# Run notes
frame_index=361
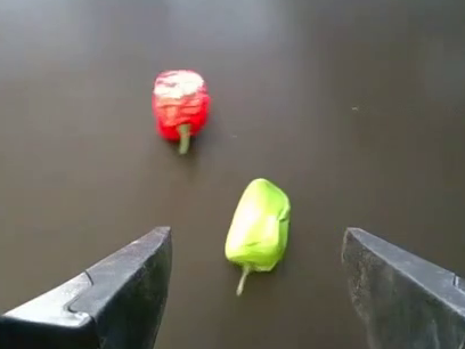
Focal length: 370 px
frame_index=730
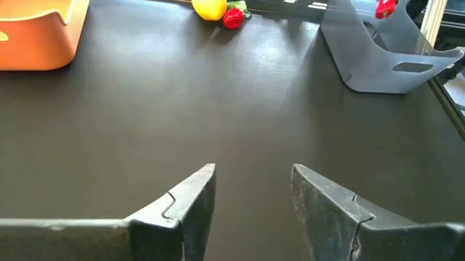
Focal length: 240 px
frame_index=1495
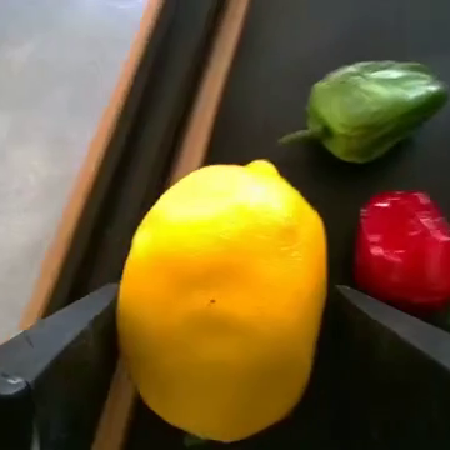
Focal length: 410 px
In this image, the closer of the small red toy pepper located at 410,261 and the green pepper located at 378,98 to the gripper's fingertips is the small red toy pepper.
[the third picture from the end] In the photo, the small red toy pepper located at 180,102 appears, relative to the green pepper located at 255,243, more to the left.
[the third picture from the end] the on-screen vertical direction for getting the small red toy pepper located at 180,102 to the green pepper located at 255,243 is down
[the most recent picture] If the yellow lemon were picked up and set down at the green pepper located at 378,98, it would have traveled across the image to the right.
